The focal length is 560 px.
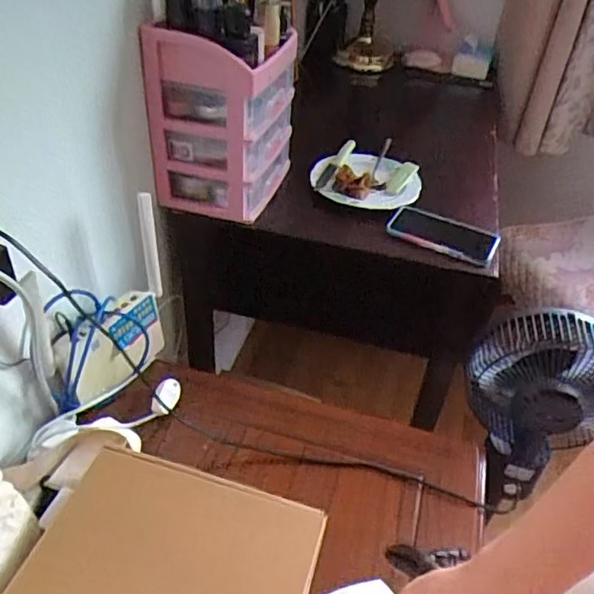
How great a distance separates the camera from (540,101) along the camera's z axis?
1.574 m

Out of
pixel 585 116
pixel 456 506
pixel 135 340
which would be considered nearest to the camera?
pixel 456 506

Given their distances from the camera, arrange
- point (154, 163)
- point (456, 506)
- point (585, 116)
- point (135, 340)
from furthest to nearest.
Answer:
point (585, 116)
point (154, 163)
point (135, 340)
point (456, 506)

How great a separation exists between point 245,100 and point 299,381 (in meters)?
0.968

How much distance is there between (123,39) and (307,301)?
49.3cm

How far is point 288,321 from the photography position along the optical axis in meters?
1.034

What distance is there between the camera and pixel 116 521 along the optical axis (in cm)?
56.6

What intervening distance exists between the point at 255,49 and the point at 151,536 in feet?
2.017

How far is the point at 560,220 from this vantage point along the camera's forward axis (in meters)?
1.622

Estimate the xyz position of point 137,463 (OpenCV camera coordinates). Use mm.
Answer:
(-172, 179, 603)

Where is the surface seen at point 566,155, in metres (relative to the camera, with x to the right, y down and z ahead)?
(0.768, -0.403, 1.597)

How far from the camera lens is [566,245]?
1550 mm

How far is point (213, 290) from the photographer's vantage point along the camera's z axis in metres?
1.017

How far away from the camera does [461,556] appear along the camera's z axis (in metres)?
0.534

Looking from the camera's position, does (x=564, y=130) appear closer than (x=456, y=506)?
No

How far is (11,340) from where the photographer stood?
0.644 meters

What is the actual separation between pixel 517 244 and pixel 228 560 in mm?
1274

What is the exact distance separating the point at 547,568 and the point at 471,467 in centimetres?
34.4

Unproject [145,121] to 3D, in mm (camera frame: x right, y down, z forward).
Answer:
(-220, -254, 811)

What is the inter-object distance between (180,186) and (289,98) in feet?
0.799

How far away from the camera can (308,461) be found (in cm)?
71.7

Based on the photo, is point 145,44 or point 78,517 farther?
point 145,44

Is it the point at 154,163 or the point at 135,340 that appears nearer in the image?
the point at 135,340
